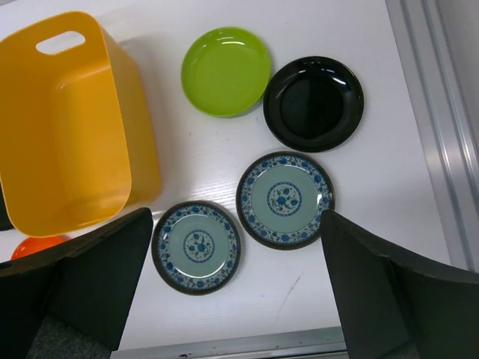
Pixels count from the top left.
Q1. Give me the direct distance from the yellow-orange plastic bin at (78, 162) to the black plate at (313, 106). Roughly is fine. Use a full sentence.
A1. The yellow-orange plastic bin at (78, 162) and the black plate at (313, 106) sit about 425 mm from each other.

Q2. Does the width of the black plate at (313, 106) exceed 80 mm? Write 1 for yes and 0 for no.
A2. 1

Q3. What distance separates the black plate at (313, 106) from the camera? Roughly is fine. Use a full sentence.
A3. The camera's distance to the black plate at (313, 106) comes out to 460 mm.

